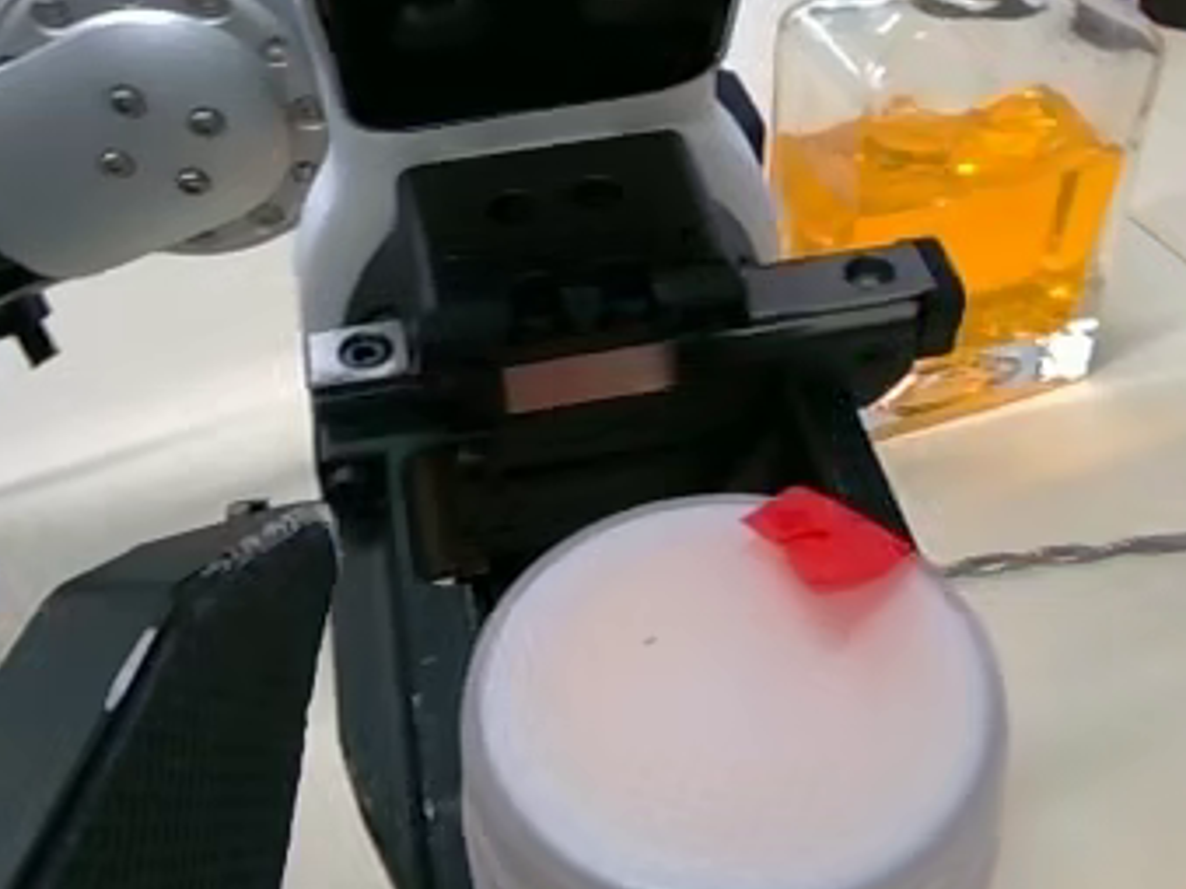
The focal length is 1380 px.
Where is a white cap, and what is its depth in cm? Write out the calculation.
Position in the image: (729, 775)
Opposite edges: (467, 794), (998, 794)
Size in pixels = 998 - 467 = 531 px
Real size ≈ 3.4 cm
Distance from the camera = focal length · real size / size in pixels = 1380 · 3.4 / 531 = 8.8 cm
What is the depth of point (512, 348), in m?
0.148
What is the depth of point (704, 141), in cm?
15.4
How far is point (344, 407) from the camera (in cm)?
14.9
